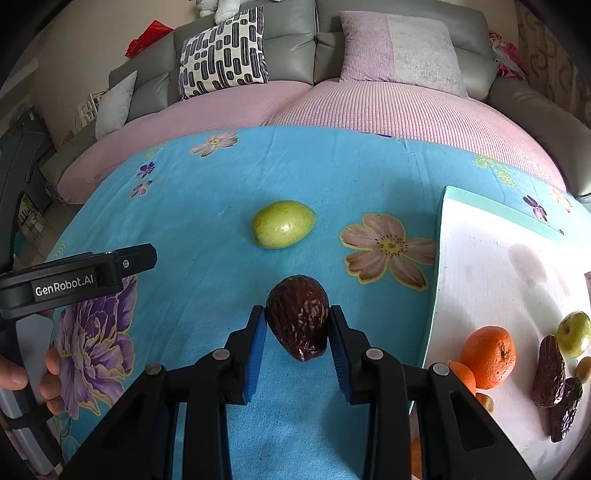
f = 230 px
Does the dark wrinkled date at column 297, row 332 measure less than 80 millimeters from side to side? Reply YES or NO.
YES.
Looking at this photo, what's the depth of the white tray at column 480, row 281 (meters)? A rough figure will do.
0.13 meters.
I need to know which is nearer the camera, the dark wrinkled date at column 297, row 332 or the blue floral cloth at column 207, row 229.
The dark wrinkled date.
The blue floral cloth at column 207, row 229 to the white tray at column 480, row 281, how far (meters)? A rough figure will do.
0.25 meters.
